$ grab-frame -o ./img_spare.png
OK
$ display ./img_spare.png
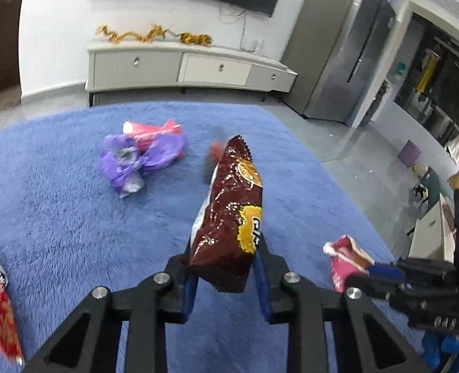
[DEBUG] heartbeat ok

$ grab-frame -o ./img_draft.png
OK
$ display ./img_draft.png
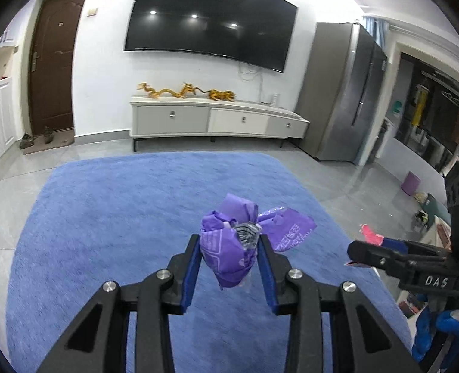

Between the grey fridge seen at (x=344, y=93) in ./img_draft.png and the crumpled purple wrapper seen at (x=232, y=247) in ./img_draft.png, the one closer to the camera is the crumpled purple wrapper.
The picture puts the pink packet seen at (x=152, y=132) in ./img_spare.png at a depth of 21.8 centimeters.
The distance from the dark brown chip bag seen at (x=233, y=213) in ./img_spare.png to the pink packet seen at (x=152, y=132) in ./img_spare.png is 15.9 centimeters.
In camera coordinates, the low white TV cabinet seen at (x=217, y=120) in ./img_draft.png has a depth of 148.0 centimeters.
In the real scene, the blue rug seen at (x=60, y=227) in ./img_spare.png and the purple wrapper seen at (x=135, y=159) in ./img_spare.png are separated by 10.2 centimeters, point to point.
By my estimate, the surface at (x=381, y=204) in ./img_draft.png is 144.5 centimeters from the camera.
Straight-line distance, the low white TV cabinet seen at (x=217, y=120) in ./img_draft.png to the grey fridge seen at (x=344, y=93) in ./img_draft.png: 130.9 centimeters.
